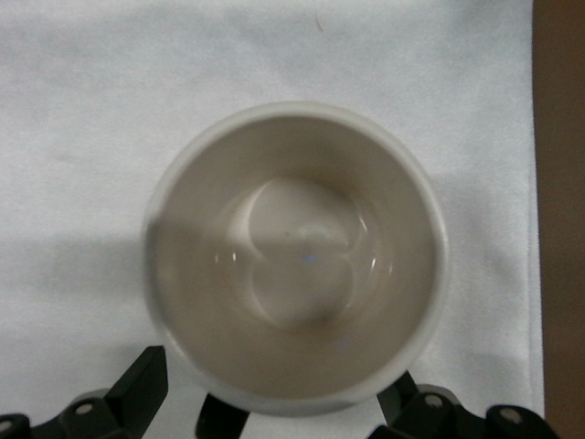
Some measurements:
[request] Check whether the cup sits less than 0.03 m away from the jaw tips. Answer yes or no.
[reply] no
